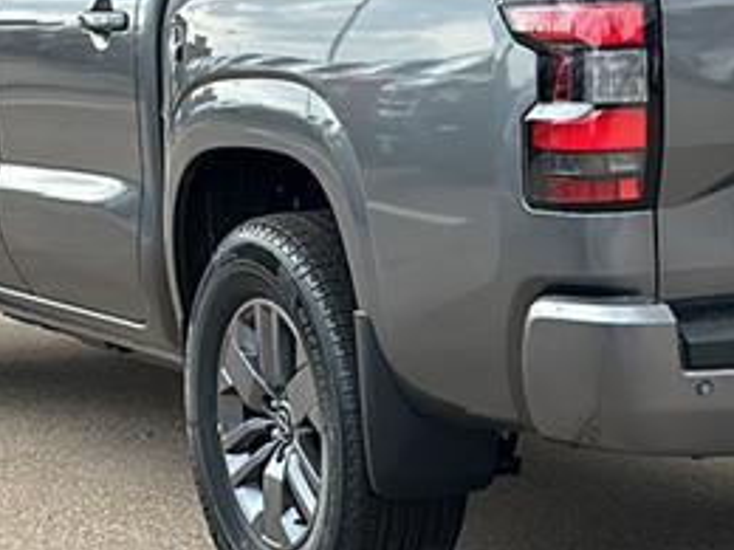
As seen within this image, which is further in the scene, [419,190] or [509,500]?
[509,500]

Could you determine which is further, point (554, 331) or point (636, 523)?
point (636, 523)

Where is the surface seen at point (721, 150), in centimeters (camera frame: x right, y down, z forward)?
(60, -21, 414)

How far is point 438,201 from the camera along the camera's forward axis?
14.4 ft

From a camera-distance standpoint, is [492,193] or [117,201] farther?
[117,201]

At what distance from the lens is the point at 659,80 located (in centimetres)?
409

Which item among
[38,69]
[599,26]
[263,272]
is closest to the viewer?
[599,26]

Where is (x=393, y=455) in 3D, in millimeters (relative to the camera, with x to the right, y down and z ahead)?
(51, 340, 4633)

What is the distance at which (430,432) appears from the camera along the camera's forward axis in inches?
183

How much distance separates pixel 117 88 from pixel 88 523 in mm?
1096

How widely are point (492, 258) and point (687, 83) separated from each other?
0.47 metres

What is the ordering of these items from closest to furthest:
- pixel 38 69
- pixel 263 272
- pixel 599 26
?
1. pixel 599 26
2. pixel 263 272
3. pixel 38 69

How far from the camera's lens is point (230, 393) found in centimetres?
528

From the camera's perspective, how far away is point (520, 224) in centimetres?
421

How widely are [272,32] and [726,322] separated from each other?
1.23m

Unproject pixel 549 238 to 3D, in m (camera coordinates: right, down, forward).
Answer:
(0.31, -0.06, 4.17)

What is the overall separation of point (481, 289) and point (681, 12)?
616 mm

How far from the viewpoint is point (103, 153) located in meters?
5.79

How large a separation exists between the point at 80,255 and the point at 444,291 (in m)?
1.76

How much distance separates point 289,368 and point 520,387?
899mm

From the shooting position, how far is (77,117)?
5.89m

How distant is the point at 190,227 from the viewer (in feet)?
18.1

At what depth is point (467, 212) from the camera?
14.2 ft
